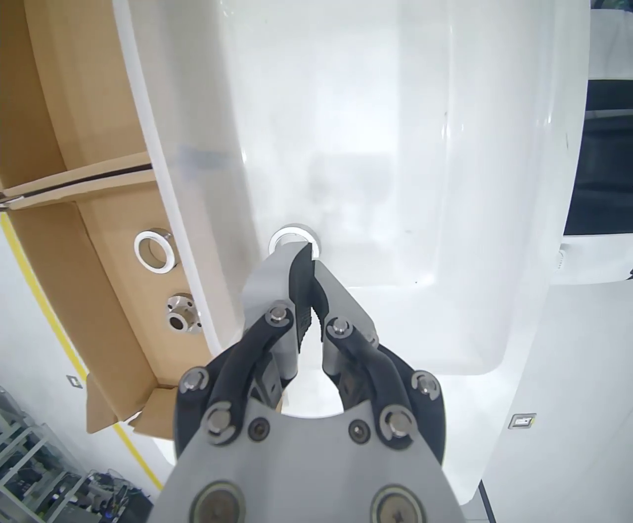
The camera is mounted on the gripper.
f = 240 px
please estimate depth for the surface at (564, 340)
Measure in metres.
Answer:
0.917 m.
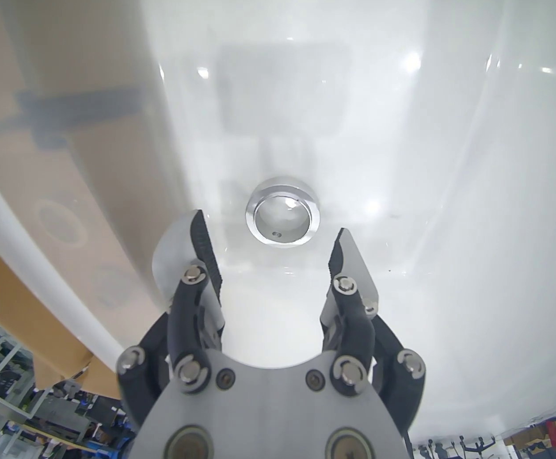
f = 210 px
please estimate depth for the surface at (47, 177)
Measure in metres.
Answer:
0.061 m.
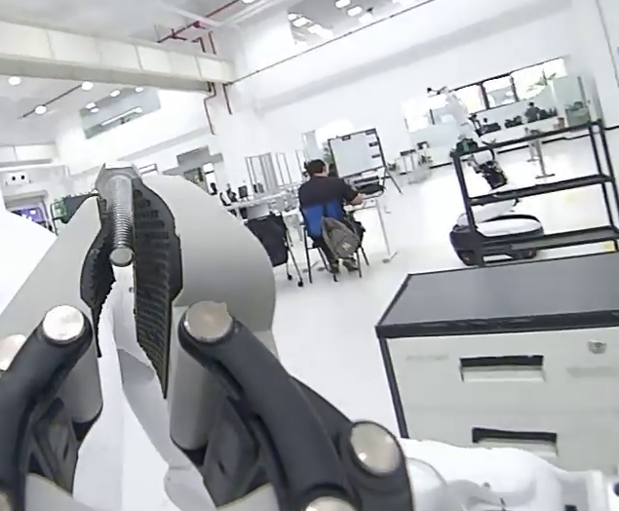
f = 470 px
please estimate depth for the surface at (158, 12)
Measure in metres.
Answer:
5.867 m.
